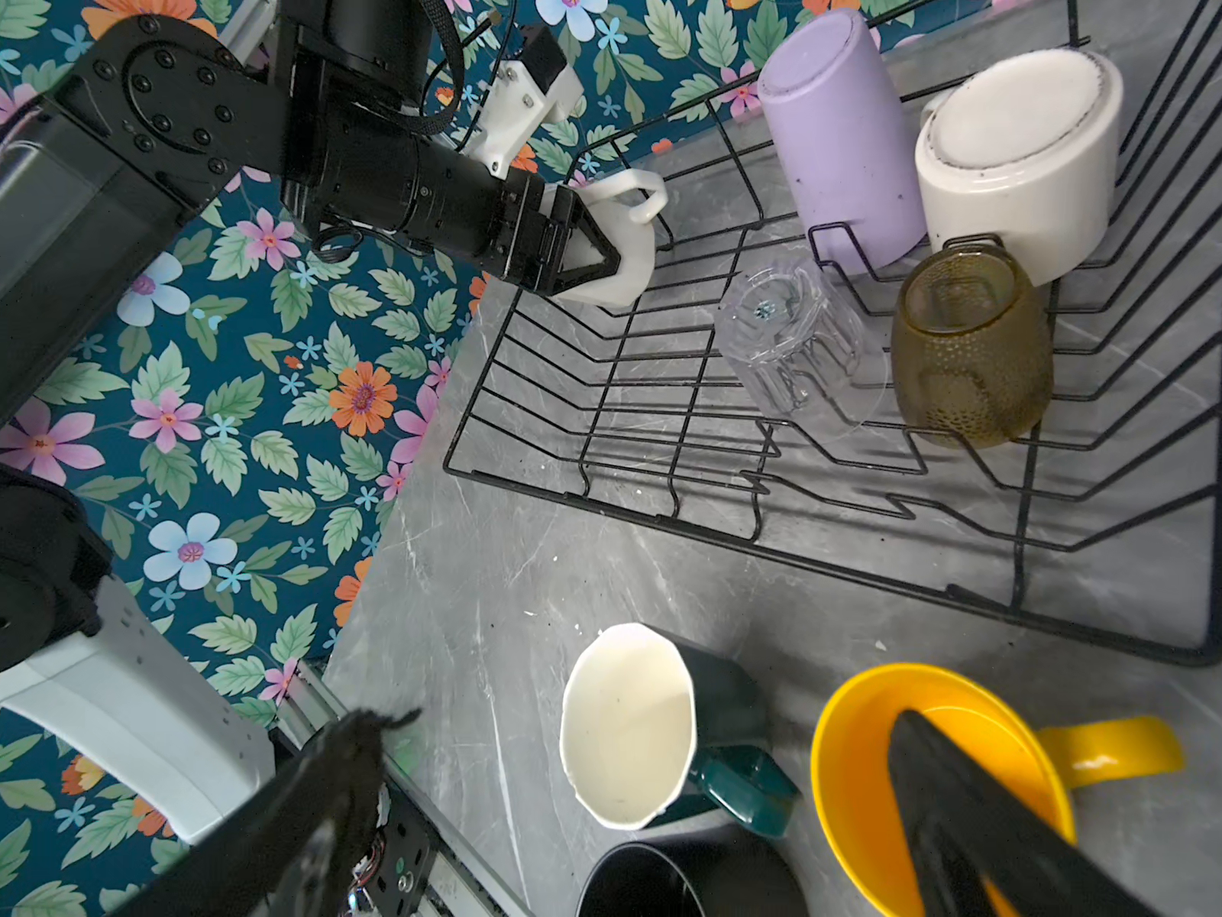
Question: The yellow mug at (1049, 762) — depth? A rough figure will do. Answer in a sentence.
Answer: The yellow mug at (1049, 762) has a depth from the camera of 16 cm.

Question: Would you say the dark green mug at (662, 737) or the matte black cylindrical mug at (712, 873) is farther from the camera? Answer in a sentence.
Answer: Ranking the dark green mug at (662, 737) and the matte black cylindrical mug at (712, 873) by depth, the farther comes out as the dark green mug.

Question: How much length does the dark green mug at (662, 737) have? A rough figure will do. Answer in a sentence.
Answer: The overall length of the dark green mug at (662, 737) works out to 11 cm.

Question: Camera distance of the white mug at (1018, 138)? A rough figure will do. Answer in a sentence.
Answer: In camera coordinates, the white mug at (1018, 138) has a depth of 24 cm.

